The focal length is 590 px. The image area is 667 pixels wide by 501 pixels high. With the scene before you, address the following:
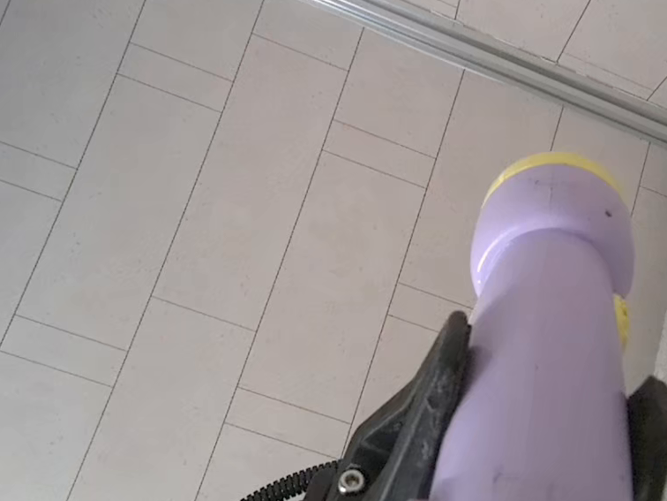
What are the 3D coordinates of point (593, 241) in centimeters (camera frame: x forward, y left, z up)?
(15.8, -7.4, 0.2)

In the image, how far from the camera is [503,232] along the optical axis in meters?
0.168

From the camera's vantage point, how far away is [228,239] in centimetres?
71.7

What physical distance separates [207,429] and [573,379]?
61.1cm

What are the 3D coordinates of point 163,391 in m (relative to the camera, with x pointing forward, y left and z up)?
(0.691, 0.170, -0.143)

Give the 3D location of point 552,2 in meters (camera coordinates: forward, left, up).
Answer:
(0.601, -0.232, 0.244)

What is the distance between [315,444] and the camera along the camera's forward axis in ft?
2.183

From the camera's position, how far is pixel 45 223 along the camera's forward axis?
2.417ft

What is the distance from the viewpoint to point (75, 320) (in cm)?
71.4

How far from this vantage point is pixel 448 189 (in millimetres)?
706

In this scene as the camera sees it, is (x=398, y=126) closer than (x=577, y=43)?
No

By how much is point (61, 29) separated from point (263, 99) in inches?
9.01

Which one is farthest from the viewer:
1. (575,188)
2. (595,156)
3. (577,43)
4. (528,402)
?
(595,156)

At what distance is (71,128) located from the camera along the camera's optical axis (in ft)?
2.475

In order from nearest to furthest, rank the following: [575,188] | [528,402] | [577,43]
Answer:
[528,402] → [575,188] → [577,43]

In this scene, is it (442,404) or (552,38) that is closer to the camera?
(442,404)

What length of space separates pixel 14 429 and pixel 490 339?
682 millimetres

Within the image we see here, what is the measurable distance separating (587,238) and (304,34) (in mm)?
650

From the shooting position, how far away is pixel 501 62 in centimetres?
70.3

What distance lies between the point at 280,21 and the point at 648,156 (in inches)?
18.91

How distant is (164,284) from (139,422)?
0.138 meters

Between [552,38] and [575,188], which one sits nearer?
[575,188]

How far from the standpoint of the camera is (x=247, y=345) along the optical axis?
69.2 centimetres
